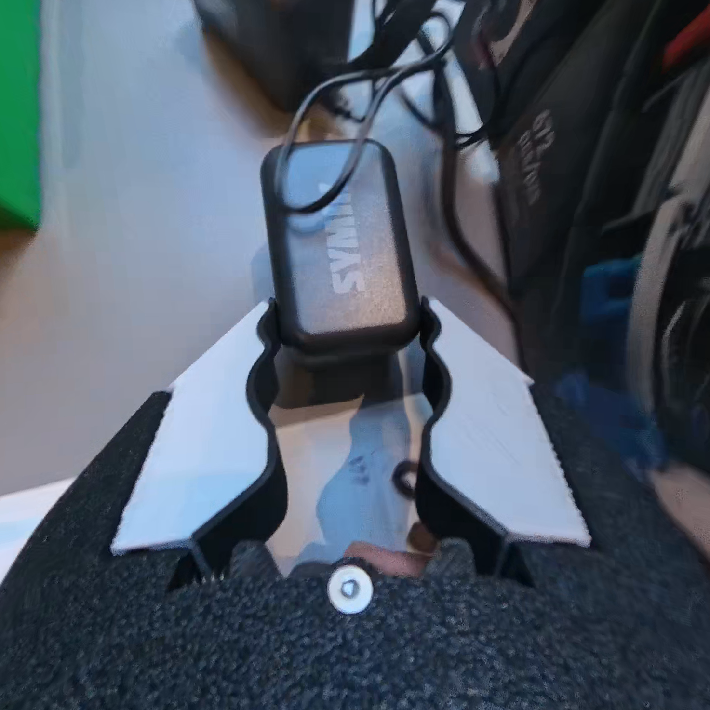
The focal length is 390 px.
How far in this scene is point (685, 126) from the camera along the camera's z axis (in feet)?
0.321

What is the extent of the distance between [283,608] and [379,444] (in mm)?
122

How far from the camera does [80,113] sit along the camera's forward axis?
179 millimetres

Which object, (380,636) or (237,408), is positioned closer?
(380,636)

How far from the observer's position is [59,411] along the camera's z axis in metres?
0.163

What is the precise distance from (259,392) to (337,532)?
9.5 centimetres

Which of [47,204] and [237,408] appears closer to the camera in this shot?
[237,408]

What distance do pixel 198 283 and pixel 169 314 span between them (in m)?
0.019

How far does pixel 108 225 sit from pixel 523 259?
19.0 cm

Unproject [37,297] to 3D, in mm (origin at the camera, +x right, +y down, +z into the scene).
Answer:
(-138, -25, 167)

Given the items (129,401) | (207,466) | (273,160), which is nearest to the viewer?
(207,466)

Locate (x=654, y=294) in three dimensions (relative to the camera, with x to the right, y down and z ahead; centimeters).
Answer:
(8.7, -1.8, 11.3)

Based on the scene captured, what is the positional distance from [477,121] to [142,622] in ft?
0.776

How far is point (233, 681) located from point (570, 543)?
0.051m

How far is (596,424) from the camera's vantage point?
0.142 metres

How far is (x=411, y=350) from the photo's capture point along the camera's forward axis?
0.185m

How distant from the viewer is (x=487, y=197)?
200 mm

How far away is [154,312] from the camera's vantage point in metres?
0.173

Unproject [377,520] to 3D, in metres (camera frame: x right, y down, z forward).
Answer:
(0.010, 0.069, 0.166)

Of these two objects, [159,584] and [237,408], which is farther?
[237,408]

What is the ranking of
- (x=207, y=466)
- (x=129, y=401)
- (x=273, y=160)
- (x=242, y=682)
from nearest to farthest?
(x=242, y=682) → (x=207, y=466) → (x=273, y=160) → (x=129, y=401)

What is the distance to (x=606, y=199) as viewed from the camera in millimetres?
126

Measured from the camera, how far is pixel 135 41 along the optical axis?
0.187 m
